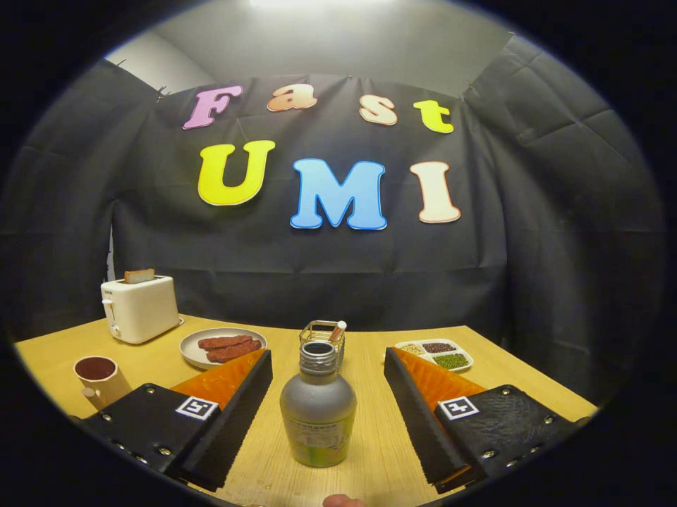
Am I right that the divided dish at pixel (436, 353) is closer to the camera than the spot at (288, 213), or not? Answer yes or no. yes
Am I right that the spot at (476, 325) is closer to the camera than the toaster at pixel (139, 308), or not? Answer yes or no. no
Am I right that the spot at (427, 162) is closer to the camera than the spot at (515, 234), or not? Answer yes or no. no
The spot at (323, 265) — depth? Close to 763mm.
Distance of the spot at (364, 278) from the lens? The camera is 765mm from the spot at (364, 278).
